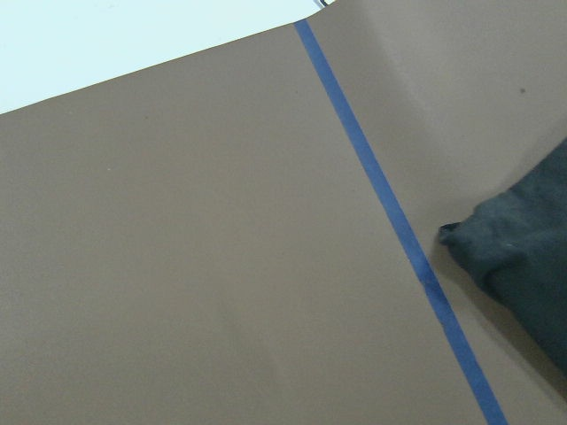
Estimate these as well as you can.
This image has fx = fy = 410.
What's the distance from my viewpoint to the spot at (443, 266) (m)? The spot at (443, 266) sits about 0.245m away.
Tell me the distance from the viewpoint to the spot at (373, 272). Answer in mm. I'd say 247mm.
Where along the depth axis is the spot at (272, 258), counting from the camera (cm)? Close to 25.3cm.
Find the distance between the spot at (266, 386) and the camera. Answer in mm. That's 229mm.
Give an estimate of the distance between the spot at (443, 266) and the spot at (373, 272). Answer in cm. Approximately 4.2cm.
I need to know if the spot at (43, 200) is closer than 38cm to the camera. Yes.
